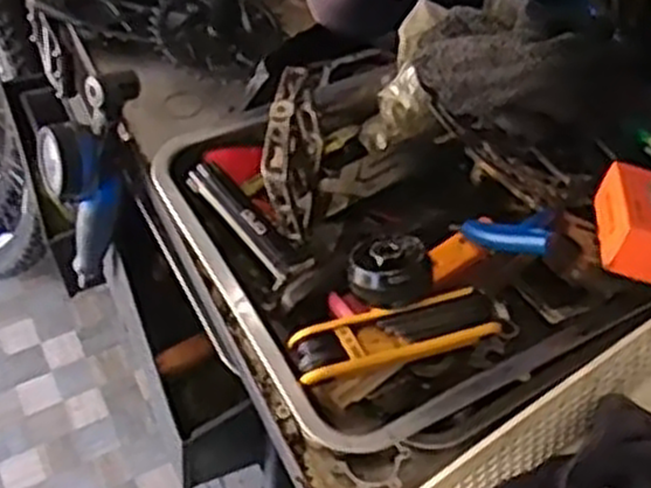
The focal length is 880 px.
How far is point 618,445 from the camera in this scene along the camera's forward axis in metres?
0.560

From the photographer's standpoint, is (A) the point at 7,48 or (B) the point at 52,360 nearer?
(A) the point at 7,48

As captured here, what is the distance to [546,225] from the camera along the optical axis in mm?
571

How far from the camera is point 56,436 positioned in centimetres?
152.2

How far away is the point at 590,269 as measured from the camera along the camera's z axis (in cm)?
54.0

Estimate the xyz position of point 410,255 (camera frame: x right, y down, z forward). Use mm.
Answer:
(54, 7, 558)

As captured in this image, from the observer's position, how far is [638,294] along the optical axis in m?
0.579

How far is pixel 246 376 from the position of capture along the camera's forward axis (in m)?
0.657

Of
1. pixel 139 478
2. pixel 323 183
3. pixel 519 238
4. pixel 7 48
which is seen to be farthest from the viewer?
pixel 139 478

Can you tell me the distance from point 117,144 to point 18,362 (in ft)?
3.159

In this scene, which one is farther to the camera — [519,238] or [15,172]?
[15,172]

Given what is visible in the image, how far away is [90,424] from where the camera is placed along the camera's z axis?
154.2 centimetres

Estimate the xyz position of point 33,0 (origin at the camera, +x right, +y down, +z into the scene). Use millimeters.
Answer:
(-289, -241, 882)

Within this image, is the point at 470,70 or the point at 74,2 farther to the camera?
the point at 74,2

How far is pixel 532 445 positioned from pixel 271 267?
208mm

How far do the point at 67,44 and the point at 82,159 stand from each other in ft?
0.652

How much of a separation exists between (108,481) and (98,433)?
97 millimetres

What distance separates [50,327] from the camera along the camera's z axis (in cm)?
164.0

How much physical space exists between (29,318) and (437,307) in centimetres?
125.9

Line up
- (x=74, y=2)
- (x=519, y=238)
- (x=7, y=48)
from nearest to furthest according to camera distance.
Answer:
(x=519, y=238) → (x=74, y=2) → (x=7, y=48)

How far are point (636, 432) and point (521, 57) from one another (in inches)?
10.09

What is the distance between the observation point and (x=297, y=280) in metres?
0.582

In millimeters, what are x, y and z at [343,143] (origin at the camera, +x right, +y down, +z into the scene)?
(14, -81, 702)
